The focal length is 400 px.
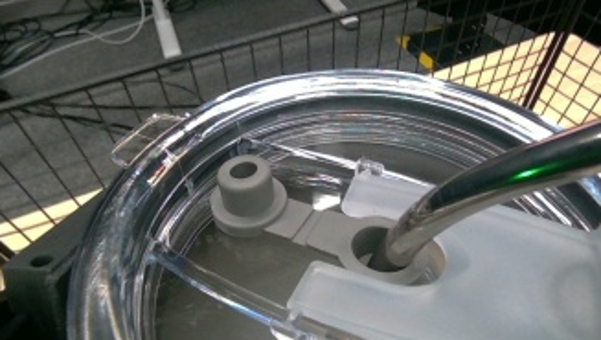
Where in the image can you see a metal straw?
(554,158)

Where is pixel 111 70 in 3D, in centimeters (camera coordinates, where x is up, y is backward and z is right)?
(37.5, -153.9, -71.3)

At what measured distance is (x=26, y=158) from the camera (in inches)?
49.47

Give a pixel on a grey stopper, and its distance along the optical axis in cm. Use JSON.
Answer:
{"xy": [245, 192], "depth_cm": 8.9}

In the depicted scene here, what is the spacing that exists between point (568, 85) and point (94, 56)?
1.670 metres

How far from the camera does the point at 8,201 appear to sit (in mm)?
1119

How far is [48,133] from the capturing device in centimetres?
133.1

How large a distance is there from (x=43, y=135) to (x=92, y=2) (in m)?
0.858

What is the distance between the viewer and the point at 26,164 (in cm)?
124.1

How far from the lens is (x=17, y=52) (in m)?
1.636

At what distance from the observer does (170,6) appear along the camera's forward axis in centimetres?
185.7

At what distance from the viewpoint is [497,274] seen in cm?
7.9

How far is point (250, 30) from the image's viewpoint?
67.31 inches

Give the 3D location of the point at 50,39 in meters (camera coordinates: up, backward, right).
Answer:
(0.543, -1.702, -1.037)

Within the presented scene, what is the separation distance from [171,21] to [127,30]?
19.0 cm

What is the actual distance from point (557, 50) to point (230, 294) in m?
0.264
